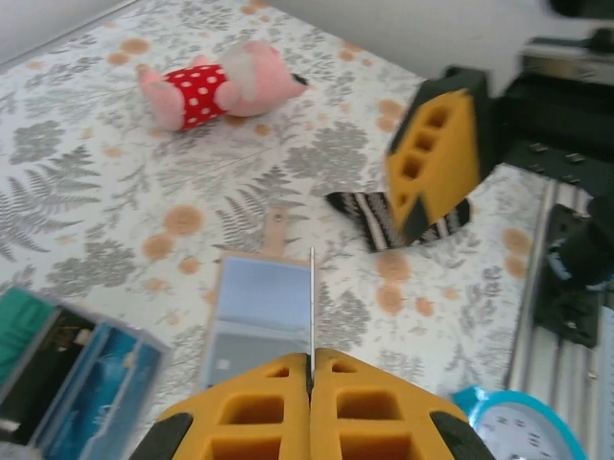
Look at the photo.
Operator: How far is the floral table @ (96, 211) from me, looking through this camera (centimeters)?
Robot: 40.0
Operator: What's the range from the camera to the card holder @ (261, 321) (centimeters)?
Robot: 35.6
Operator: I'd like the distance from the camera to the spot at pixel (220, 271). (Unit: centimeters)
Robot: 38.5
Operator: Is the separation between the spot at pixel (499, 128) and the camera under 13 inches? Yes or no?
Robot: Yes.
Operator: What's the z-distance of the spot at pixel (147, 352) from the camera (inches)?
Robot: 12.3
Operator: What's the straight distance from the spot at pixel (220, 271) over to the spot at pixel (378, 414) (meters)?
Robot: 0.329
